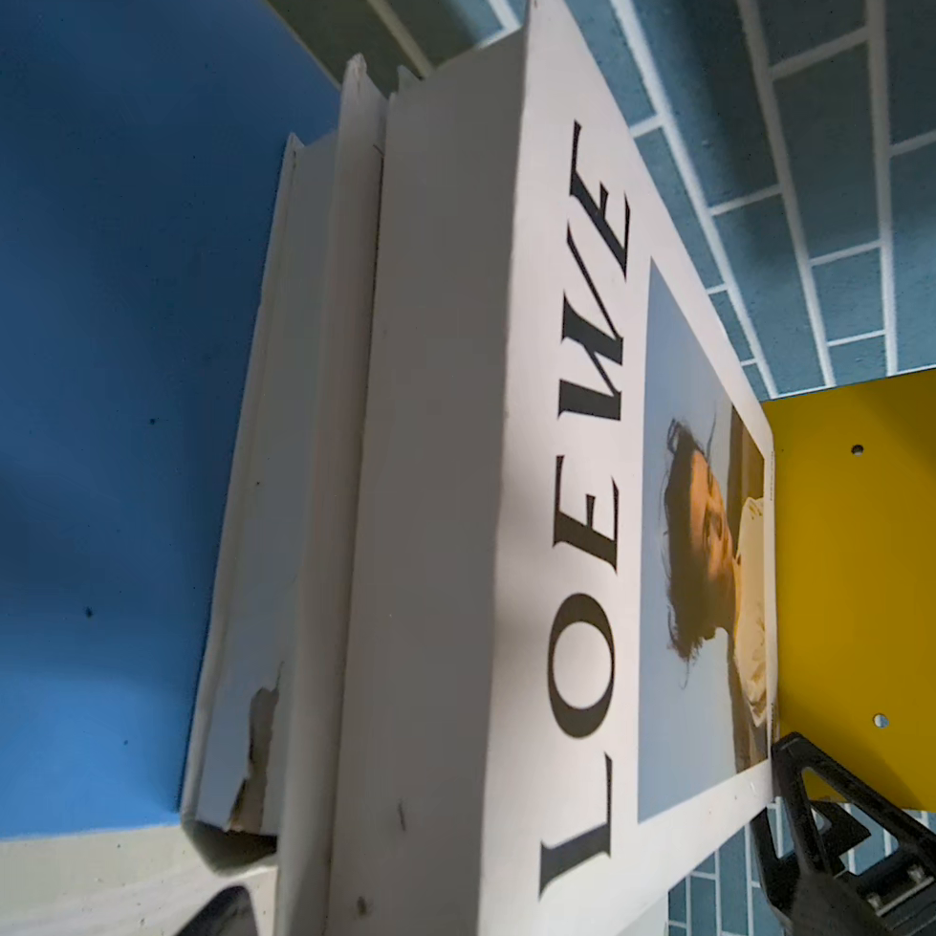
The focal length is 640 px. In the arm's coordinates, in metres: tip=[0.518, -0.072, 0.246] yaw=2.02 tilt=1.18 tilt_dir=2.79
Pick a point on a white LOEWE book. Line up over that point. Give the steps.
White LOEWE book: pixel (564, 633)
Spot straight below the gripper: (466, 901)
Error right in the picture ≈ 0.022 m
Error up in the picture ≈ 0.039 m
Picture right, in the arm's axes = (cos(yaw), sin(yaw)) = (cos(2.02), sin(2.02)) = (-0.434, 0.901)
Picture up, in the arm's axes = (-sin(yaw), cos(yaw)) = (-0.901, -0.434)
Move = error right × picture right + error up × picture up = 0.022 × (-0.434, 0.901) + 0.039 × (-0.901, -0.434) = (-0.045, 0.003) m
New position = tip + move = (0.518, -0.072) + (-0.045, 0.003) = (0.473, -0.069) m
Distance to move = √((-0.045)² + 0.003²) = 0.045 m
Lined up already (within 0.02 m)? 0.045 ≥ 0.02, so no
